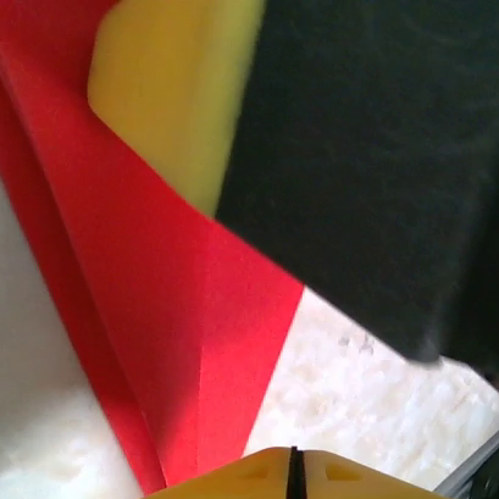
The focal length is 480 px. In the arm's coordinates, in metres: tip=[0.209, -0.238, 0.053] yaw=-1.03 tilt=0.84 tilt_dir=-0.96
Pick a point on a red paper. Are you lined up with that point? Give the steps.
Red paper: at (176, 314)
Going straight down, the gripper lands at: (175, 391)
Error right in the image ~ 0.002 m
Error up in the image ~ 0.021 m
Image right, in the arm's axes = (cos(yaw), sin(yaw)) = (cos(-1.03), sin(-1.03)) = (0.515, -0.857)
Image up, in the arm's axes = (-sin(yaw), cos(yaw)) = (0.857, 0.515)
Move = error right * image right + error up * image up = 0.002 * (0.515, -0.857) + 0.021 * (0.857, 0.515) = (0.019, 0.009) m
New position = tip + move = (0.209, -0.238) + (0.019, 0.009) = (0.228, -0.229) m
Length of the move = sqrt(0.019**2 + 0.009**2) = 0.021 m
Lined up (within 0.02 m)? 0.021 >= 0.02, so no
